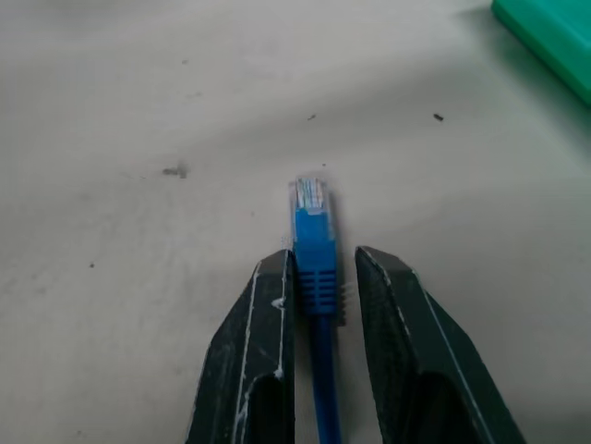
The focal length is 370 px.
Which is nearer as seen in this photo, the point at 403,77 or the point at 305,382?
the point at 305,382

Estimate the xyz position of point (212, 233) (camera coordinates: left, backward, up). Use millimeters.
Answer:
(22, -106, -3)

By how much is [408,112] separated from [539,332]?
0.246 feet

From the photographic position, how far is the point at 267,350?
6.2 cm

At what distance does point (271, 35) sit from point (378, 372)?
0.128 meters

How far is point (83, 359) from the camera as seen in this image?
0.091 m

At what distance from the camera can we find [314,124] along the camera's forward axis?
0.400ft

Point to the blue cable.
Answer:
(314, 241)

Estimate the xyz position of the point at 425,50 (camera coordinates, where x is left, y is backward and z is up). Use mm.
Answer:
(-50, -135, 64)

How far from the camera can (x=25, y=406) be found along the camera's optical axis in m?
0.086

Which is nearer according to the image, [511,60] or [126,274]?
[126,274]

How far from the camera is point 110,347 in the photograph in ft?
0.301

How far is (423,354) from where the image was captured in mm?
60

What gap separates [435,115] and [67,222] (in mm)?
122

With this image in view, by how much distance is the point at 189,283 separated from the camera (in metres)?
0.099

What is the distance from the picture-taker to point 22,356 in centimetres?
9.2

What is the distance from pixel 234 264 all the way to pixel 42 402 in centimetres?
5.6
